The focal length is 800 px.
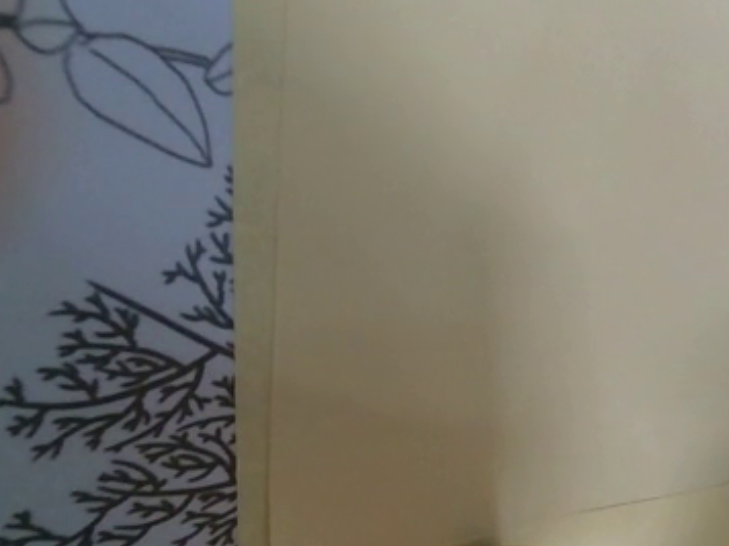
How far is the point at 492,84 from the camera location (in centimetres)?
7.4

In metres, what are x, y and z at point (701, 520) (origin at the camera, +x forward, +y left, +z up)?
(0.115, -0.051, -0.038)

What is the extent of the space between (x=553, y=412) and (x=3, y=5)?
0.219 ft

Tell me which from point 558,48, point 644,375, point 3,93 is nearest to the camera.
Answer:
point 3,93

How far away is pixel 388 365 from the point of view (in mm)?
77

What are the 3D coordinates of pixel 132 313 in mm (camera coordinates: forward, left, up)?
(64, 17, -3)

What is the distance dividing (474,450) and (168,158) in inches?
1.79

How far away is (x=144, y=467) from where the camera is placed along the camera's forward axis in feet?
0.222

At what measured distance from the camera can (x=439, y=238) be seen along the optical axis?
7.6 centimetres

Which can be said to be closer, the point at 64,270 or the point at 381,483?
the point at 64,270

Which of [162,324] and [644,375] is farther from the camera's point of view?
[644,375]

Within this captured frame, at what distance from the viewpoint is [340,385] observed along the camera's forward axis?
0.247 ft

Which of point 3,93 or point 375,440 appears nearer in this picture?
point 3,93

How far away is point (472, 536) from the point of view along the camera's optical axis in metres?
0.090

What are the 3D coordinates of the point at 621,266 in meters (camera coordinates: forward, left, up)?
(0.089, -0.030, 0.001)

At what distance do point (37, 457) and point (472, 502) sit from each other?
4.6 centimetres

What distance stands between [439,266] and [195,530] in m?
0.032

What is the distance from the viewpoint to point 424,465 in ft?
0.273

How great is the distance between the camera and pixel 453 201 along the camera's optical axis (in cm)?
7.5

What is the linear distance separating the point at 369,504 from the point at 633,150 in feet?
0.155

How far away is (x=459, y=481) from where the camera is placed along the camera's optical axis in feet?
0.283

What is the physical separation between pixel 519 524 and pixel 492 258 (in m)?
0.035

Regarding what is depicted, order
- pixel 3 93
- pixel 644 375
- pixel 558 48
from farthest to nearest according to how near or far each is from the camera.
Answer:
pixel 644 375 > pixel 558 48 > pixel 3 93
